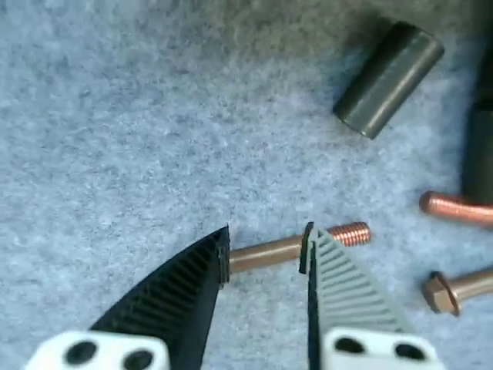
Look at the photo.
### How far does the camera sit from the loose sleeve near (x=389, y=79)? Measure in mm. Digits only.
107

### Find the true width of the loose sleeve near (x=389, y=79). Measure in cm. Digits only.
1.7

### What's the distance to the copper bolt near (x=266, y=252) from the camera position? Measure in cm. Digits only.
14.5

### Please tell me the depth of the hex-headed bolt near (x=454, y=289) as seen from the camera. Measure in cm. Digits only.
14.7

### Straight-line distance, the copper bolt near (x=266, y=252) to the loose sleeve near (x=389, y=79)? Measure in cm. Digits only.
8.0

